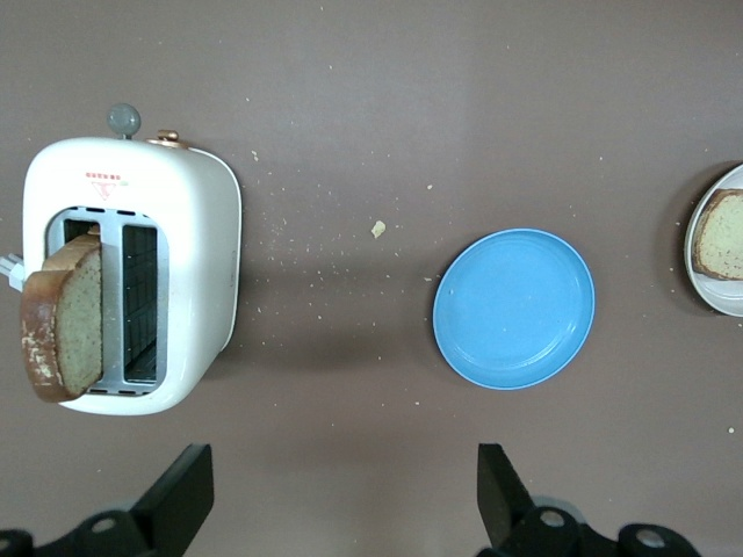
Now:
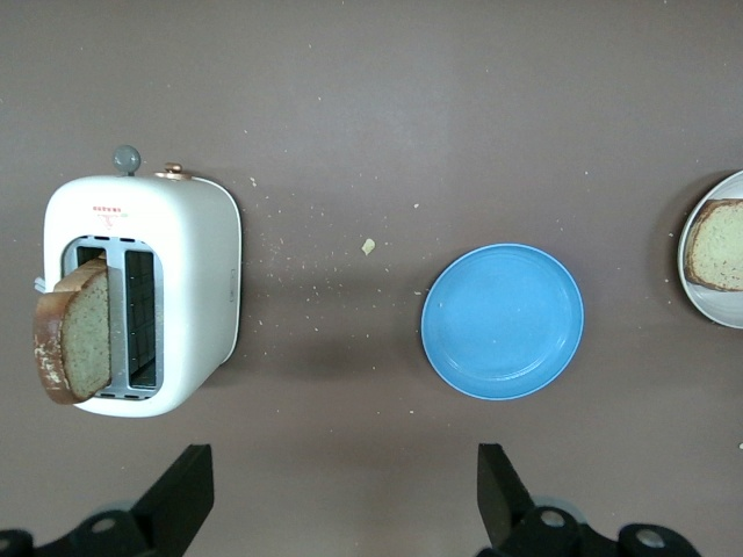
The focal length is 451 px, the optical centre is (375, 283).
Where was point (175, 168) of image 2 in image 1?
[171, 136]
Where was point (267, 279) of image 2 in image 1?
[268, 262]
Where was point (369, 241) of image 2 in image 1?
[379, 224]
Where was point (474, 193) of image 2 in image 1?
[489, 175]
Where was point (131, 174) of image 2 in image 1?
[129, 137]
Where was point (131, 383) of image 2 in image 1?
[126, 377]
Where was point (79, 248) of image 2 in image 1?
[66, 222]
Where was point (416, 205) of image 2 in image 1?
[429, 187]
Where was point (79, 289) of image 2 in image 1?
[73, 268]
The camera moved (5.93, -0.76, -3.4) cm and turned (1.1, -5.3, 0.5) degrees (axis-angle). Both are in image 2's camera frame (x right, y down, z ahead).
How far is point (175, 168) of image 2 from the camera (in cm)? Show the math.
In image 1: (171, 136)
Lens distortion: small
Corrected for the turn = (171, 136) rotated by (-1.1, 5.3, -0.5) degrees = (219, 152)
Parallax in x = 219 − 175 = 44 px
Pixels from centre = 219 − 375 = -156 px
Depth = (focal length × move right − pixels from centre × move ahead) / parallax = (451 × 5.93 − (-156) × (-3.4)) / 44 = (2674.43 − 530.4) / 44 = 2144.03 / 44 = 48.7 cm
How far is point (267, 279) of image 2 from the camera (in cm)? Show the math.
In image 1: (268, 262)
Lens distortion: small
Corrected for the turn = (268, 262) rotated by (-1.1, 5.3, -0.5) degrees = (311, 272)
Parallax in x = 311 − 267 = 44 px
Pixels from centre = 311 − 375 = -64 px
Depth = (focal length × move right − pixels from centre × move ahead) / parallax = (451 × 5.93 − (-64) × (-3.4)) / 44 = (2674.43 − 217.6) / 44 = 2456.83 / 44 = 55.8 cm
